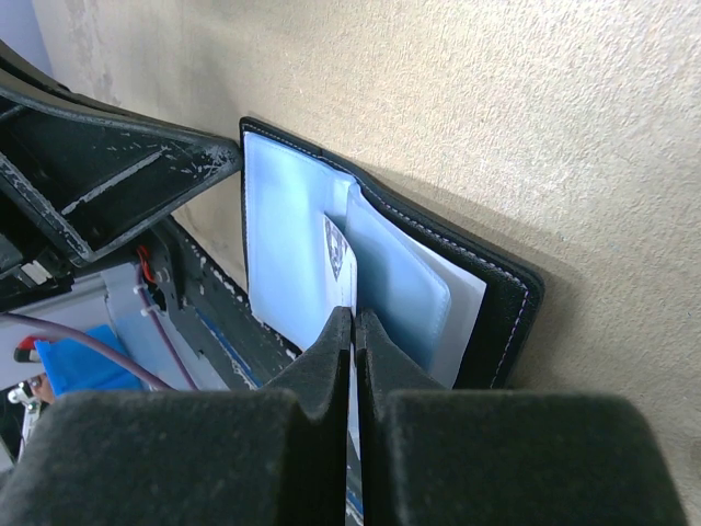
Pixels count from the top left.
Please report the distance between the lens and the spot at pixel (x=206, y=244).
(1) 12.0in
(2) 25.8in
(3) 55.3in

(1)

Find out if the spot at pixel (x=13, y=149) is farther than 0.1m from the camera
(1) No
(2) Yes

(2)

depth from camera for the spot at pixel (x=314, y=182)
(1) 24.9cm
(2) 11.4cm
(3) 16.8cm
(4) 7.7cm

(3)

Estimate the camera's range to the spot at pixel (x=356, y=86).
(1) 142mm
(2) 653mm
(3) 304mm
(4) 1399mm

(1)

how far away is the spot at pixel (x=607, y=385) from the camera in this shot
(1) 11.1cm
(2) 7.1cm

(1)

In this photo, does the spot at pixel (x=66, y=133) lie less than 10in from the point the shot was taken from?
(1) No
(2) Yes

(2)

